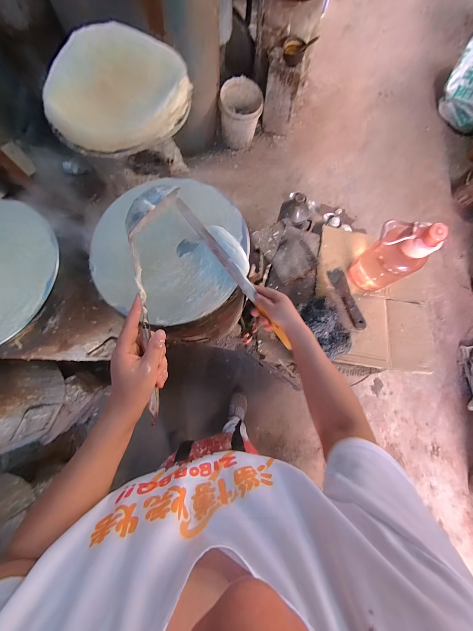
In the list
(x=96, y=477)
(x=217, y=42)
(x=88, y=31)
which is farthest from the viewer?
(x=217, y=42)

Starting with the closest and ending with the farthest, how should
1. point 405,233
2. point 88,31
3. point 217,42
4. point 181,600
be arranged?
1. point 181,600
2. point 405,233
3. point 88,31
4. point 217,42

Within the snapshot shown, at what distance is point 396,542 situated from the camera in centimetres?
18.5

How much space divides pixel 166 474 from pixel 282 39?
2184mm

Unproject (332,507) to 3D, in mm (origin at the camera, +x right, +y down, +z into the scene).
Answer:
(88, 175, 216)

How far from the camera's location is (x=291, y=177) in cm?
163.2

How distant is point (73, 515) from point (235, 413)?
3.334 ft

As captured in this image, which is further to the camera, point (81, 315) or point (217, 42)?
point (217, 42)

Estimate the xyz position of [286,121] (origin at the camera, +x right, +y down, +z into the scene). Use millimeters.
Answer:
(359, -1375, 1683)

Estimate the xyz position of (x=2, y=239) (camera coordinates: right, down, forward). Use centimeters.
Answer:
(-51.8, -16.9, 52.5)

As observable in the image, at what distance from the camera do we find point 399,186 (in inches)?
66.88

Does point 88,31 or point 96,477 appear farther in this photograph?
point 88,31

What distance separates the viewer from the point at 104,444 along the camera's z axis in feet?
0.94

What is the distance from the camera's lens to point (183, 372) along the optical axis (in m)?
1.35

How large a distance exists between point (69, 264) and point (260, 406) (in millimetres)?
1090

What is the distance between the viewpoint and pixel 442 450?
1.26 m

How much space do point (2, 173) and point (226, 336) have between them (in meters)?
1.39

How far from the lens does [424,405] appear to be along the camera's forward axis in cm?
132.4

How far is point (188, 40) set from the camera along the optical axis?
1144mm

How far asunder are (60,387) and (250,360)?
2.830 ft

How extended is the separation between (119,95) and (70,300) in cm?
57.4

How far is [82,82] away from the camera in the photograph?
61.4cm

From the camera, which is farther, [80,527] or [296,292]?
[296,292]
